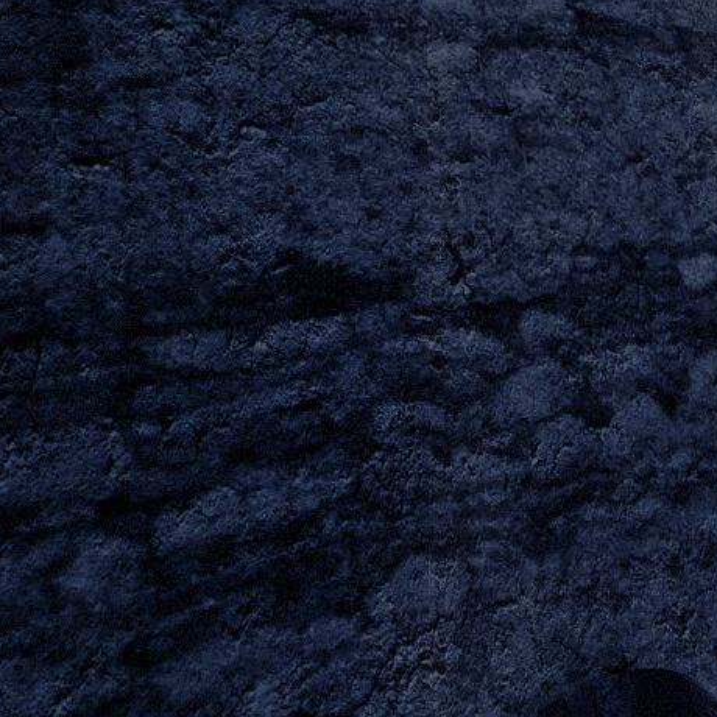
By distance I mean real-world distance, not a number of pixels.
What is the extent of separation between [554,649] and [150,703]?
1.05 m

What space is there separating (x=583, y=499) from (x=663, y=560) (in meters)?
0.36

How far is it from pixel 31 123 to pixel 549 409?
1587 millimetres

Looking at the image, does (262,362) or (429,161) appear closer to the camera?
(262,362)

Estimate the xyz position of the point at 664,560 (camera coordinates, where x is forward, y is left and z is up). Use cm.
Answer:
(160, -99, -64)

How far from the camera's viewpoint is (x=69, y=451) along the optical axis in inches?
45.9

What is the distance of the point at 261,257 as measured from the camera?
132 centimetres

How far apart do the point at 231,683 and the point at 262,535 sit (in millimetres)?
319

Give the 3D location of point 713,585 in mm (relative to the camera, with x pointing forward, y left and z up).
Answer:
(1648, -1175, -743)

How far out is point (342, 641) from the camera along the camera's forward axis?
1.30 m

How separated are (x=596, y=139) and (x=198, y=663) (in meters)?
1.98

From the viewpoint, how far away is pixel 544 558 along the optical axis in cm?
148

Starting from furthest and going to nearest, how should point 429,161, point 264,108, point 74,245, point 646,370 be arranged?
1. point 646,370
2. point 429,161
3. point 264,108
4. point 74,245

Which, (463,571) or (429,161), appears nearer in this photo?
(463,571)

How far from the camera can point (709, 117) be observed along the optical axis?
1.89 metres

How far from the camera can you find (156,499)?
121 centimetres

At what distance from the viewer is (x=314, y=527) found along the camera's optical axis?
51.3 inches

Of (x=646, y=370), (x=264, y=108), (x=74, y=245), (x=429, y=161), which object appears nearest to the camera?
(x=74, y=245)

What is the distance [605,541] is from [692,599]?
1.28ft

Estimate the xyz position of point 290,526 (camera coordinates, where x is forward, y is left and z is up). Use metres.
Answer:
(1.29, 0.16, -0.41)

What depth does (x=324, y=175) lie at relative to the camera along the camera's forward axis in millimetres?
1397

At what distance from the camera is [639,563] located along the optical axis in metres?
1.57

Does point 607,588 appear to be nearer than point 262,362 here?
No
